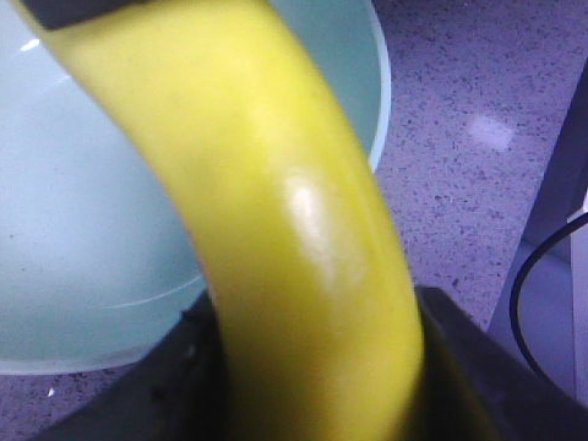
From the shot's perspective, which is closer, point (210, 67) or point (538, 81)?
point (210, 67)

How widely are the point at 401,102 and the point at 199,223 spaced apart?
9.78 inches

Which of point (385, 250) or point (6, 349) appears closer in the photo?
point (385, 250)

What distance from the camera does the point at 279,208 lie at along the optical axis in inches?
3.24

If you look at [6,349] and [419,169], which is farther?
[419,169]

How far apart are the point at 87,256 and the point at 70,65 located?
16.8cm

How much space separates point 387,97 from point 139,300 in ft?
0.384

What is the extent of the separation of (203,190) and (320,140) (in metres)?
0.018

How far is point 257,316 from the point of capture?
0.283ft

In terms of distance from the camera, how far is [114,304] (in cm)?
22.3

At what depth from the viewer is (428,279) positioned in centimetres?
27.9

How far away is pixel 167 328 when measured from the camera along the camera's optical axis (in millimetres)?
184

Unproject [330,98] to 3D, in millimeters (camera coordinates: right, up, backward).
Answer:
(5, 18, -89)

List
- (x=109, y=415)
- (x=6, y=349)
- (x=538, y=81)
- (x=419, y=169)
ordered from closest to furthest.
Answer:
1. (x=109, y=415)
2. (x=6, y=349)
3. (x=419, y=169)
4. (x=538, y=81)

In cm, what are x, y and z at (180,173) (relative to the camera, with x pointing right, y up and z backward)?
(-1.6, 0.7, -8.6)

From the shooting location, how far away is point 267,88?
0.082m

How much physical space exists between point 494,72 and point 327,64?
14.6cm

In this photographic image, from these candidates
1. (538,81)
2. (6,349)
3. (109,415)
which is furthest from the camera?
(538,81)

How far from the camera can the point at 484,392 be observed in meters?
0.076

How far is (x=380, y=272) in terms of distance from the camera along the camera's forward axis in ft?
0.286

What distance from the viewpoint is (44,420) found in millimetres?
236

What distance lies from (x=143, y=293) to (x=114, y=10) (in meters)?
0.172

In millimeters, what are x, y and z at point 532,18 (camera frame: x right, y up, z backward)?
(143, 121, -355)
